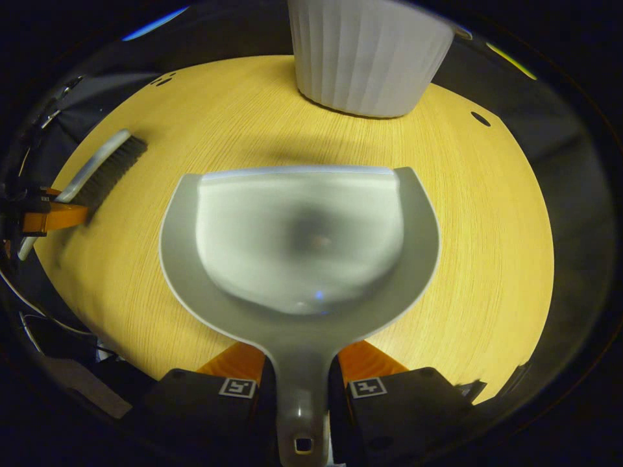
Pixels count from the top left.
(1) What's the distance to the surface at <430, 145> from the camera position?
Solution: About 24.3 centimeters
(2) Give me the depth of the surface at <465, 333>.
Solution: About 17.0 centimeters
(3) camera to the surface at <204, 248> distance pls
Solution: About 16.7 centimeters
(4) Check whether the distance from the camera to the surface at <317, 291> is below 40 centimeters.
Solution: Yep
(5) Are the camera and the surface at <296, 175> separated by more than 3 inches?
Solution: Yep
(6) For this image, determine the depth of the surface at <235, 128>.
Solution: About 24.0 centimeters
